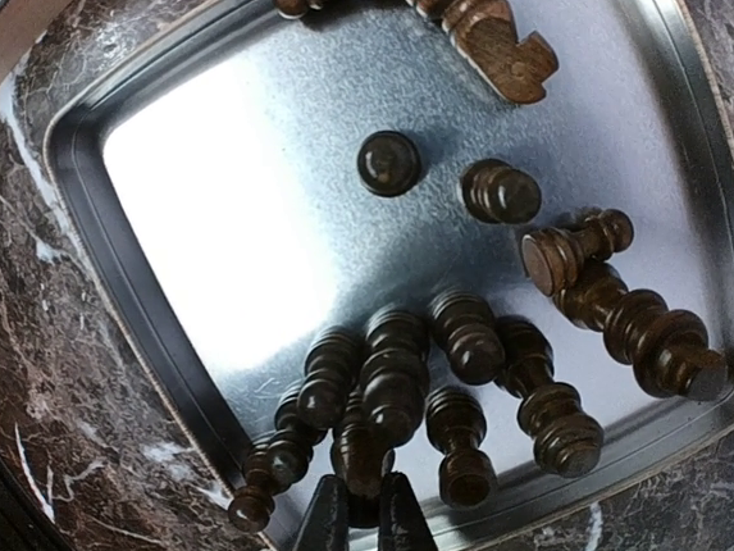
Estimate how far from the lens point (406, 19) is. 9.4 cm
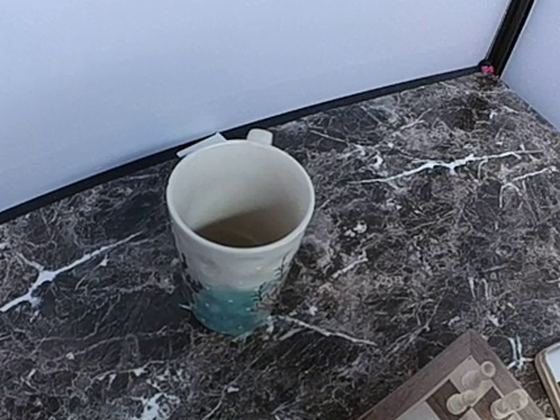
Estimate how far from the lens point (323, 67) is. 56.1 cm
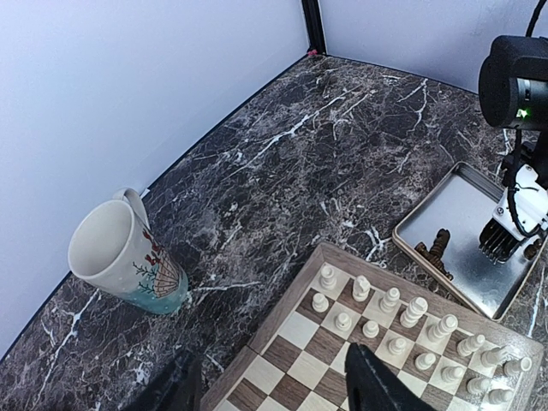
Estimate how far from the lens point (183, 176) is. 49.5 cm
